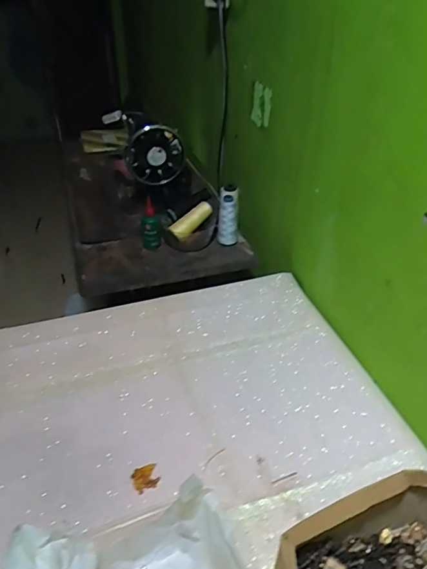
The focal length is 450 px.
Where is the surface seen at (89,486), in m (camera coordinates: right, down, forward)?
(-0.160, 0.260, 0.573)

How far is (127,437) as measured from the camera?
63.2cm

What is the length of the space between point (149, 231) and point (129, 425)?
453 millimetres

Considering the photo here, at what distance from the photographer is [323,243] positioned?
0.789 m

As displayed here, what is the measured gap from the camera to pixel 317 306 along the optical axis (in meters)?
0.861

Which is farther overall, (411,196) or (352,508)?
(411,196)

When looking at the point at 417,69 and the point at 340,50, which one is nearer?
the point at 417,69

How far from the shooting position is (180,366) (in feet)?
2.412

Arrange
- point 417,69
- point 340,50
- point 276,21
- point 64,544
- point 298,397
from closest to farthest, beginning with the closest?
1. point 64,544
2. point 417,69
3. point 340,50
4. point 298,397
5. point 276,21

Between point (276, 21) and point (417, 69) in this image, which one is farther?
point (276, 21)

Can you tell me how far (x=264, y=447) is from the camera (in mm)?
612

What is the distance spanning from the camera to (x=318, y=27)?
0.662 metres

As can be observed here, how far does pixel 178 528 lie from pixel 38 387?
13.22 inches

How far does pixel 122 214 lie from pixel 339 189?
61.0cm

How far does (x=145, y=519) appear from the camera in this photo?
1.572ft

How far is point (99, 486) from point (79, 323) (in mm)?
310

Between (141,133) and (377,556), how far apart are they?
32.98 inches

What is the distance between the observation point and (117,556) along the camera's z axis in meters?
0.492

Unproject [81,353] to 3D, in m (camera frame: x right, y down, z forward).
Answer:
(-0.224, 0.118, 0.756)

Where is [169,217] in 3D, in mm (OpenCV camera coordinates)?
(-96, -145, 966)

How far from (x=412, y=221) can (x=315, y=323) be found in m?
0.309

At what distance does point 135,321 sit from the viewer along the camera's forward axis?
0.815 m

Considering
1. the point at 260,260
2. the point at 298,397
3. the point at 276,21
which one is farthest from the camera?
the point at 260,260
